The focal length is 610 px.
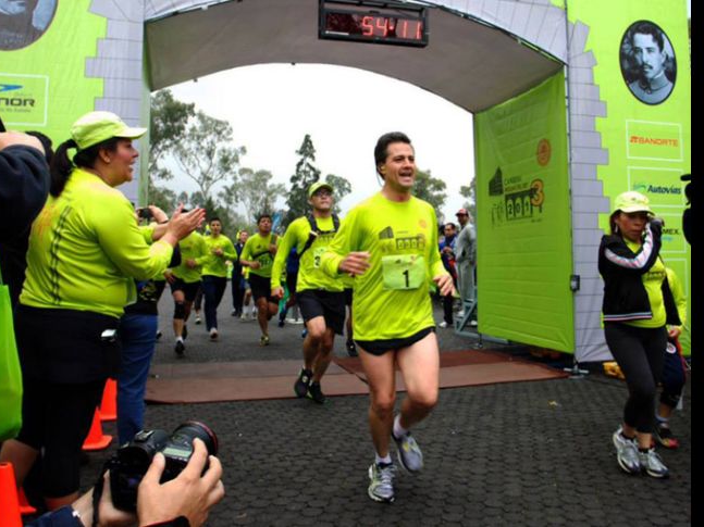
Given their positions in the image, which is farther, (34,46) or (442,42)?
(442,42)

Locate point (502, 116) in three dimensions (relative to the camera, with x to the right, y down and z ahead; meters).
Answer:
(2.25, -2.20, 9.12)

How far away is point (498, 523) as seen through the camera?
3.21m

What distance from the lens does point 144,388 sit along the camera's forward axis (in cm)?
381

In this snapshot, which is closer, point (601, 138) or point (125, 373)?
point (125, 373)

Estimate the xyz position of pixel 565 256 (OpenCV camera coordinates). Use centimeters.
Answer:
(271, -8, 776)

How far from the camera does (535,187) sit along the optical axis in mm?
8382

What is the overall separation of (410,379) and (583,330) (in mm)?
4796

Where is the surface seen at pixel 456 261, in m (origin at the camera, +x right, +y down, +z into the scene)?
(2.16, -0.04, 12.61)

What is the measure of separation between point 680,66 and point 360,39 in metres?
4.48

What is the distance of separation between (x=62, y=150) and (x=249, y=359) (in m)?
6.27

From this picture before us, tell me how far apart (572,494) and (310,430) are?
2.15m

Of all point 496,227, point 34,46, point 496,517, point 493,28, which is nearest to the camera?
point 496,517

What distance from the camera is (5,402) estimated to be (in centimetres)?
140

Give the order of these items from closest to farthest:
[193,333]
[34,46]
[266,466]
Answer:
[266,466], [34,46], [193,333]

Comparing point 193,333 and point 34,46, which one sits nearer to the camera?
point 34,46

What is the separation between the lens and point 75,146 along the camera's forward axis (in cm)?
279

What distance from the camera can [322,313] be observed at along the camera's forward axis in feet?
20.1

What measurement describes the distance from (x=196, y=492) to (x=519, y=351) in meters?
8.83

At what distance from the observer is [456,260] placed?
1260 cm

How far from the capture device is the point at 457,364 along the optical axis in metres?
8.28

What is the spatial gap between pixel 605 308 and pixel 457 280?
9123 millimetres

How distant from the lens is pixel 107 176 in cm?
281
